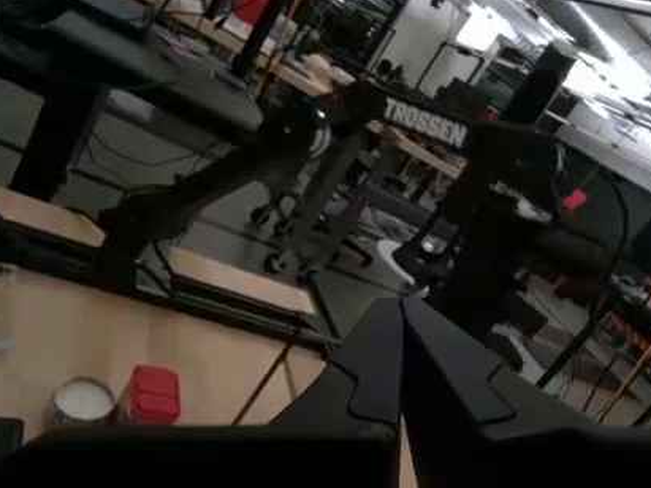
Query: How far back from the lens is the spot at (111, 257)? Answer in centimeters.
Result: 74.5 cm.
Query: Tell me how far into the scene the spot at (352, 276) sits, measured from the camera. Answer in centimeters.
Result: 344.6 cm.
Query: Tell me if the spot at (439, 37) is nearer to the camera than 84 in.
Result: No.
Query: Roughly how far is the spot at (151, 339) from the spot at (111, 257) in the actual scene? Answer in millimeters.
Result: 133 mm.
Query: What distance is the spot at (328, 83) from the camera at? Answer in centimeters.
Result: 299.2 cm.
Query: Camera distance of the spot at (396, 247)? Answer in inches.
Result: 83.0 in.
